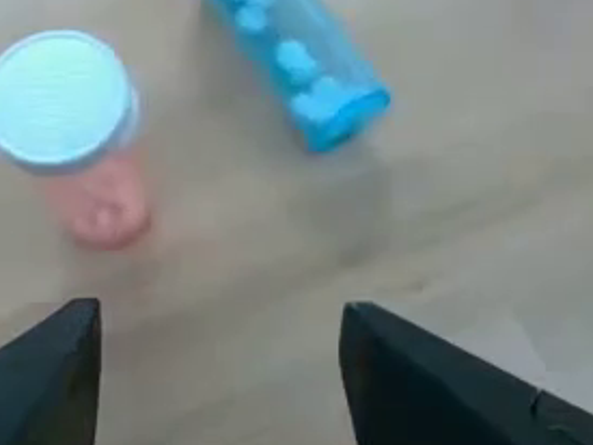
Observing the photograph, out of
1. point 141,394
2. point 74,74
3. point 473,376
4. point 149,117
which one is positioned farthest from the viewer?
point 149,117

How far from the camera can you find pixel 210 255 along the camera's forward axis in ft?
0.574

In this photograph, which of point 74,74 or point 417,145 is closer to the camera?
point 74,74

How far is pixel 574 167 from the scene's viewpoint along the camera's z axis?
0.630 feet

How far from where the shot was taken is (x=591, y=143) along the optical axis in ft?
0.638

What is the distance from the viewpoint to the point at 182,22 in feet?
0.638

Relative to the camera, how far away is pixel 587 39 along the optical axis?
20.4cm

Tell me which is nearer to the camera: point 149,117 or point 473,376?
point 473,376

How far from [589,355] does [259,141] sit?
0.307 feet

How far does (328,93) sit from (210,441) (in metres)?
0.091

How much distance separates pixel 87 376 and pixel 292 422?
0.283ft

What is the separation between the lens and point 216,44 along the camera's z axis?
0.635 feet

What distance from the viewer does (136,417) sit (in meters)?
0.161

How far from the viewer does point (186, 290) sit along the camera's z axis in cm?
17.2

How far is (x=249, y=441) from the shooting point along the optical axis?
16.3cm

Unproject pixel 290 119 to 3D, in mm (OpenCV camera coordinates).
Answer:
(-2, -27, 188)

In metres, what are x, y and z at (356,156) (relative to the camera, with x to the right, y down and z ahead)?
(0.015, -0.017, 0.187)

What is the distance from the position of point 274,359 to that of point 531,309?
63mm

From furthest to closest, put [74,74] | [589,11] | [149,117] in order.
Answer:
[589,11]
[149,117]
[74,74]

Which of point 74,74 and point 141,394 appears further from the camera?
point 141,394

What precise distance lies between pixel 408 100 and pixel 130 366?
10.0 cm

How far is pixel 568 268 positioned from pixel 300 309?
6.6cm

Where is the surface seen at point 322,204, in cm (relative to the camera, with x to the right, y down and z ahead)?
(0.6, -0.5, 18.2)
